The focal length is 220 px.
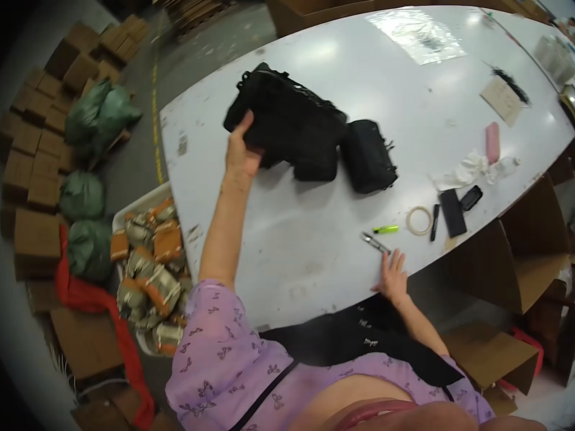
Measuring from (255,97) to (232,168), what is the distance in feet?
0.415

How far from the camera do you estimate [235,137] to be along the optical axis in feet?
1.164

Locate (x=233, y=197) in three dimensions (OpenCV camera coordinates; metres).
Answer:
(-0.094, -0.032, 0.377)

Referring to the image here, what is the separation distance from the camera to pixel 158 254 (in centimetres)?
88.0

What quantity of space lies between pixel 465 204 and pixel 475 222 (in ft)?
0.294

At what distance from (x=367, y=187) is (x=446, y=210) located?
30.2cm

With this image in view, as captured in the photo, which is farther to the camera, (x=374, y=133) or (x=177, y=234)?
(x=177, y=234)

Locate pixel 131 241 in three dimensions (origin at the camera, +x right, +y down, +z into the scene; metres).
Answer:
(-0.809, 0.131, 0.927)

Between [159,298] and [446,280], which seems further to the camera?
[446,280]

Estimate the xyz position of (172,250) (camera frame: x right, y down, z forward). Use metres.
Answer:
(-0.512, 0.156, 0.879)

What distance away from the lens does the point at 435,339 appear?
1.118 feet

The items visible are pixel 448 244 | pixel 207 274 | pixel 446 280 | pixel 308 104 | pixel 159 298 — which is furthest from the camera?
pixel 446 280

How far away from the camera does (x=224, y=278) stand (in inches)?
15.35

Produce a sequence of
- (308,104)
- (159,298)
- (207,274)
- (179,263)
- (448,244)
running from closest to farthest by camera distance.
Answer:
(308,104)
(207,274)
(448,244)
(159,298)
(179,263)

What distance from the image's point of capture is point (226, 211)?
14.88 inches

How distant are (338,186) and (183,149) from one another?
69.9 cm

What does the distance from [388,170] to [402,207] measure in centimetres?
14.0

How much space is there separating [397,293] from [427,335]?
0.572ft

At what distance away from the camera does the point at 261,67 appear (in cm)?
31.3

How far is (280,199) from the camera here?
74.2 cm

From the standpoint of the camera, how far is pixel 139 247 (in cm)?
91.7

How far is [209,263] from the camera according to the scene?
15.23 inches

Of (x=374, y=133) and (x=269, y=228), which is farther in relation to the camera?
(x=269, y=228)
